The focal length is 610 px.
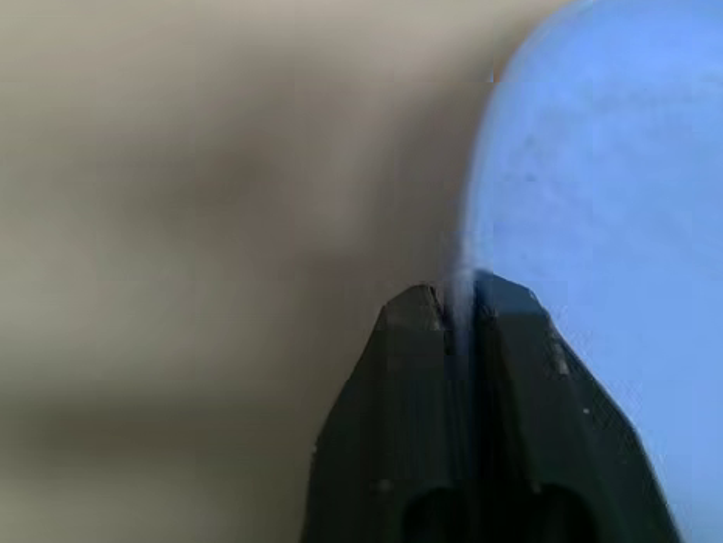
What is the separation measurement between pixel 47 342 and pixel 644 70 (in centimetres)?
13.7

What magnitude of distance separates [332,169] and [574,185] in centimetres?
5.0

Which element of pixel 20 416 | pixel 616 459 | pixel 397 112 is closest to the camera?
pixel 616 459

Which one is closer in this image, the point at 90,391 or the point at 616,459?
the point at 616,459

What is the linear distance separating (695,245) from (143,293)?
11.4 cm

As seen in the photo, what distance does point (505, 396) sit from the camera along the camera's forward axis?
0.07 metres

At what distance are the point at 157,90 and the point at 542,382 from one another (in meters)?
0.10

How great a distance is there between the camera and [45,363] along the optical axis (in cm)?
10.2

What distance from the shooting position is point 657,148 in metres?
0.14

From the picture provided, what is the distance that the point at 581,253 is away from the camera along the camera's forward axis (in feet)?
0.39

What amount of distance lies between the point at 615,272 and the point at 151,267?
0.291 ft

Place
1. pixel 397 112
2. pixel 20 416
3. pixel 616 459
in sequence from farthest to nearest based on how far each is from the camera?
1. pixel 397 112
2. pixel 20 416
3. pixel 616 459

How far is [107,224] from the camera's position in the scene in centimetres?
11.3

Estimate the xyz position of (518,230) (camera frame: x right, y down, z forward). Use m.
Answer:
(0.030, -0.008, 0.116)

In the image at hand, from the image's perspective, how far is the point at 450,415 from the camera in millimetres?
66

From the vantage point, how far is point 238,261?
11.6 centimetres

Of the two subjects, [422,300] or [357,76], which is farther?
[357,76]

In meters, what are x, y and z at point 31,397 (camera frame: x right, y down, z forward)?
(-0.052, 0.020, 0.099)

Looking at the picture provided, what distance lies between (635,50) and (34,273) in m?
0.14

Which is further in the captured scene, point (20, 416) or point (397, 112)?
point (397, 112)

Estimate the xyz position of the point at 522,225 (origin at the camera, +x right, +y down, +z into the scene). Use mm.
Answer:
(31, -9, 117)

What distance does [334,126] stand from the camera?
0.430ft

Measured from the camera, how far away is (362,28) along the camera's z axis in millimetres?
141
